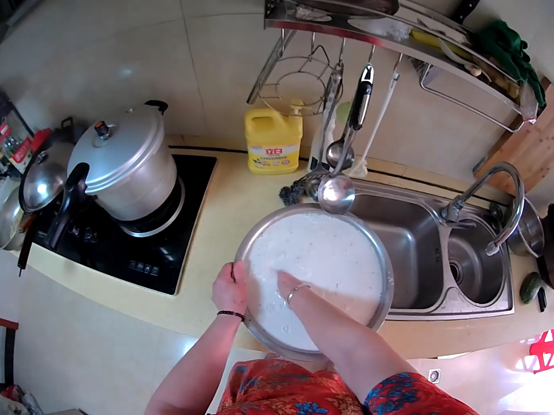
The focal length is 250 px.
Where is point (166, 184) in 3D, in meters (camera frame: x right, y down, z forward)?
(-0.263, -0.058, 0.539)

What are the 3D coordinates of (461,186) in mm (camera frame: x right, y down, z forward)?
(684, -89, 715)

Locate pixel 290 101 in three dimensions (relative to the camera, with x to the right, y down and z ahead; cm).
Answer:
(3.2, -24.6, 53.0)

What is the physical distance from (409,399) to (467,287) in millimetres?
821

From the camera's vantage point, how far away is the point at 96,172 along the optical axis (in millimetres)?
397

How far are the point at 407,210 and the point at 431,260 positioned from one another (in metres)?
0.195

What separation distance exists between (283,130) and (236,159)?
0.225 meters

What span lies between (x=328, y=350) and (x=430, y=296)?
18.70 inches

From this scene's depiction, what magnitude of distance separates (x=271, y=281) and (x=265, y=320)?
83mm

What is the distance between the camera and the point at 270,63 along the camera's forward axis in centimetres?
44.8

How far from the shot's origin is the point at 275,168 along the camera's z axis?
2.295 ft

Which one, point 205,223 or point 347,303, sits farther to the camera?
point 205,223

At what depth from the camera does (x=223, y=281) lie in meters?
0.443

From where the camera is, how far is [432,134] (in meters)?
0.601

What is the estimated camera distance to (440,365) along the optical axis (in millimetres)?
1058

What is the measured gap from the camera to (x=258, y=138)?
60.4cm

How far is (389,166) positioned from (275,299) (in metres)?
0.564

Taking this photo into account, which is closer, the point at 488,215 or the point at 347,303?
the point at 347,303

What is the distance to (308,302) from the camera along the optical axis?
406 millimetres

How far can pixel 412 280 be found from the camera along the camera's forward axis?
2.445 feet
